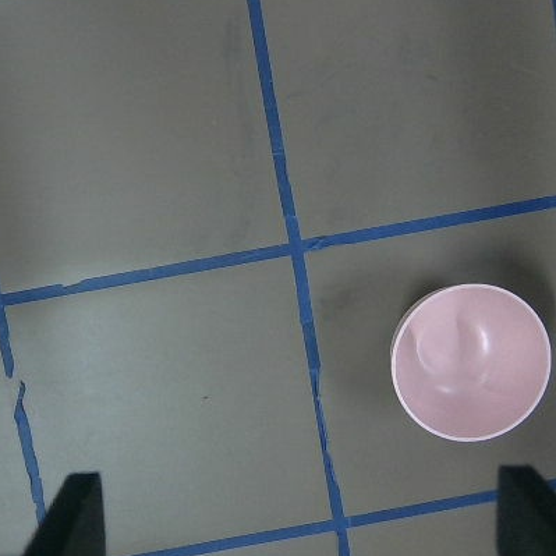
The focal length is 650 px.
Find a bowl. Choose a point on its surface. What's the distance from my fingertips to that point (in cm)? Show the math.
Where the fingertips would meet: pixel (296, 484), depth ≈ 16.0 cm
Bowl: pixel (470, 347), depth ≈ 53.2 cm
Forward = object depth - fingertip depth = 53.2 - 16.0 = 37.2 cm
Right of the fingertips ≈ 17.1 cm
Down from the fingertips ≈ 2.1 cm
Distance = √(forward² + right² + down²) = √(37.2² + 17.1² + 2.1²) = 41.0 cm
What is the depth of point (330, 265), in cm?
52.5
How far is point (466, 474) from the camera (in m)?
0.548
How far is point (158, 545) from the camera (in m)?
0.546
